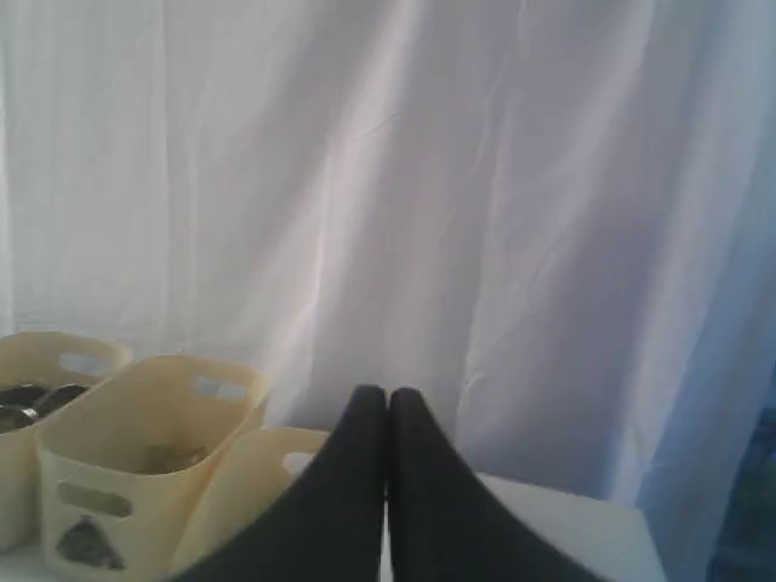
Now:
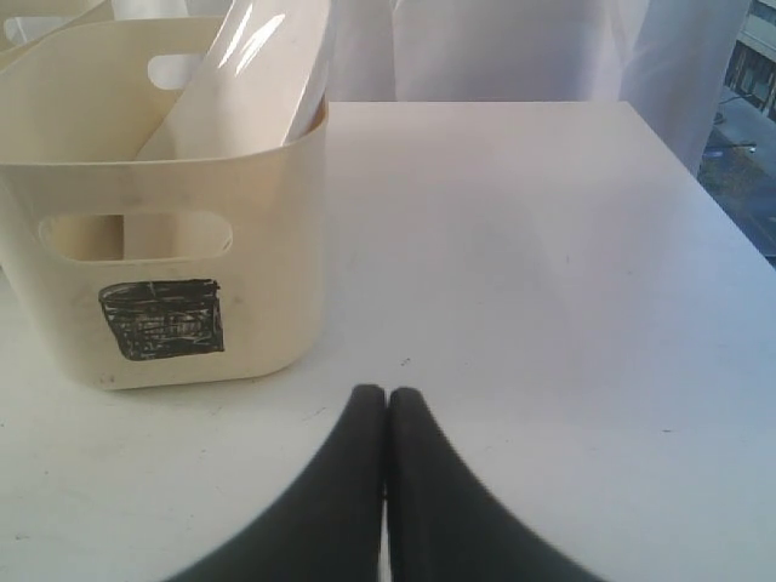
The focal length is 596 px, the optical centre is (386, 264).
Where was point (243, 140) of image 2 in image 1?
hidden
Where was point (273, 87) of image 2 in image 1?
hidden
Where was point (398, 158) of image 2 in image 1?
hidden
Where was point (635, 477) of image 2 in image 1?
out of view
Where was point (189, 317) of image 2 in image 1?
out of view
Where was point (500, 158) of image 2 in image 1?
hidden
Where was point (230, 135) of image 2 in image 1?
hidden
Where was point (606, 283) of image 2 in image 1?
out of view
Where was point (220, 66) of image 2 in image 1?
hidden
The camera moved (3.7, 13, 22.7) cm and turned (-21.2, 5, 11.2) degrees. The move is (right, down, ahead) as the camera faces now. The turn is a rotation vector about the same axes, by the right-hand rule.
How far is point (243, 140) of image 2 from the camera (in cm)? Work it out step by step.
Same point in image 1: hidden, so can't triangulate
Estimated depth ≈ 42.8 cm
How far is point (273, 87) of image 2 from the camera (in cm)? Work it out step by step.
Same point in image 1: hidden, so can't triangulate
Estimated depth ≈ 36.8 cm
